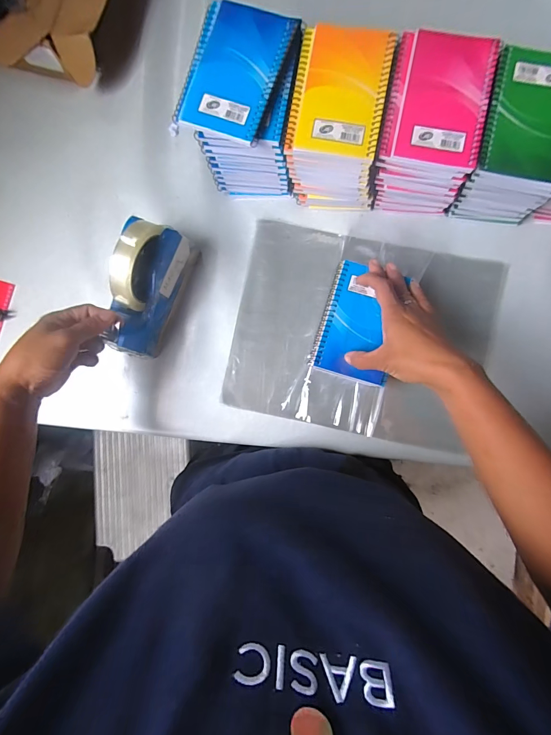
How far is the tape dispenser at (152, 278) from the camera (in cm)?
40.4
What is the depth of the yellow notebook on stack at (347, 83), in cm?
34.1
